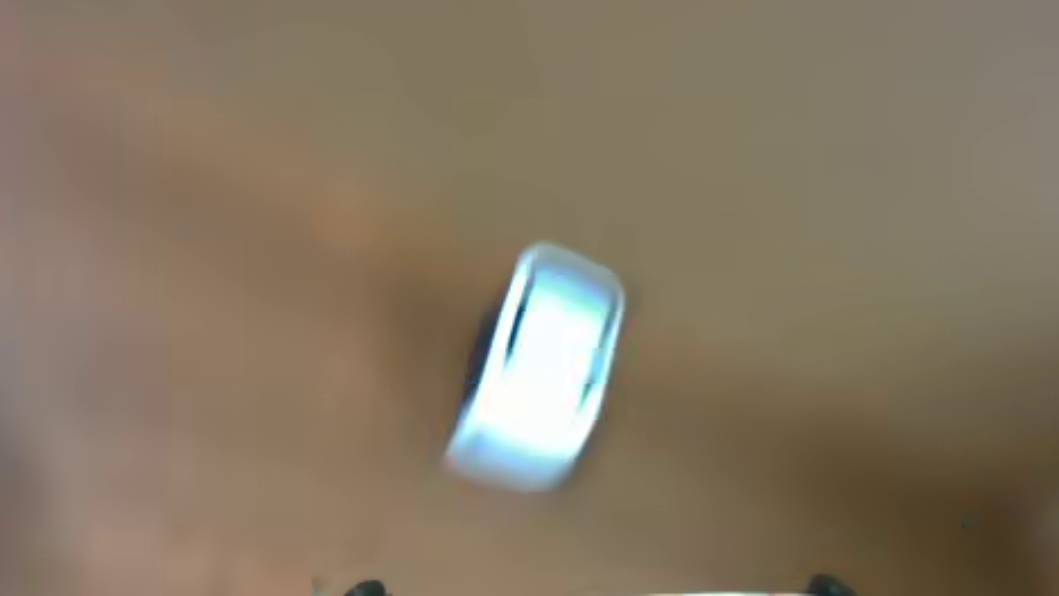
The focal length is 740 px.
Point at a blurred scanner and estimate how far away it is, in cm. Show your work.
Location: (536, 369)
Endpoints: (479, 350), (605, 392)
Span in the image = √((605 - 479)² + (392 - 350)²) = 133 px
Actual span ≈ 9.9 cm
Distance = focal length · actual span / span in the image = 740 · 9.9 / 133 = 55.1 cm
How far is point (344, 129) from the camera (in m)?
0.537
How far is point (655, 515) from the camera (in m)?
0.620
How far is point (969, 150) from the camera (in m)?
0.518
